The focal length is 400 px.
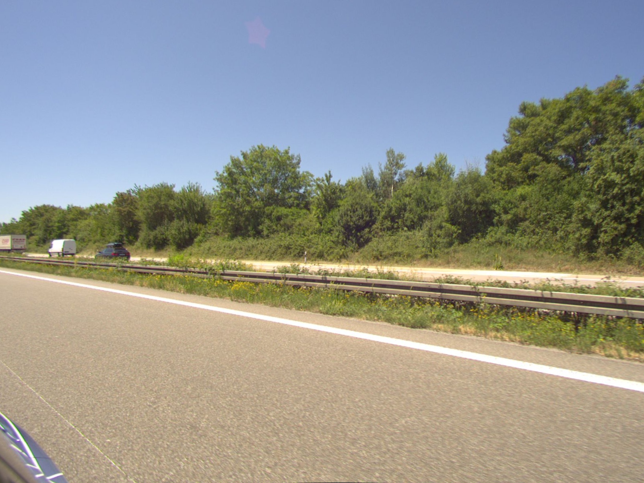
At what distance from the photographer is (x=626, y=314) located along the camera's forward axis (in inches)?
236

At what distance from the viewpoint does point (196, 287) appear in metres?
13.4

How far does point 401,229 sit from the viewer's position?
3670cm

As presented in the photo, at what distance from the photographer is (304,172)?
60.2 meters

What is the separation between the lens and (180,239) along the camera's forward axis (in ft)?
198

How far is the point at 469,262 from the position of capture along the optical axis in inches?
1164

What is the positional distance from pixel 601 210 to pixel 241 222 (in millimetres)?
40458

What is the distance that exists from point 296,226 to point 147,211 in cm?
3382

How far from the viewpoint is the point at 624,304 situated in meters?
5.99

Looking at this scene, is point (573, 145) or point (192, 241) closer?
point (573, 145)

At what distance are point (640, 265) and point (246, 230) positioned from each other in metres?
42.4

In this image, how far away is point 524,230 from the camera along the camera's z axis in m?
28.9

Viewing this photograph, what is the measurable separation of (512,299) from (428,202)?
29435mm

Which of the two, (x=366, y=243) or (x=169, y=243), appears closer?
(x=366, y=243)

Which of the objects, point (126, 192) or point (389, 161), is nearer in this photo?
point (389, 161)

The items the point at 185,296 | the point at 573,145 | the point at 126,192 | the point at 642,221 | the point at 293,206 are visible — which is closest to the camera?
the point at 185,296

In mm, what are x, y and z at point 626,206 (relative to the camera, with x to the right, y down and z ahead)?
(18567, -2096, 23633)

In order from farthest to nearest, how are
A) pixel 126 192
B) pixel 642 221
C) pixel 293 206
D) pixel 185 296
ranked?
1. pixel 126 192
2. pixel 293 206
3. pixel 642 221
4. pixel 185 296

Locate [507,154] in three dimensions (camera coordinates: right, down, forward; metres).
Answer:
(16.31, -7.42, 34.49)

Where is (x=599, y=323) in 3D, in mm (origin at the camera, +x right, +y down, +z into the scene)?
(4363, 1256, 6106)

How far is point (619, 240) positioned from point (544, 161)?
11856 mm

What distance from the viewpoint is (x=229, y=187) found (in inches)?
2112

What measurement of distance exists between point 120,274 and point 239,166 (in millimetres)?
37846
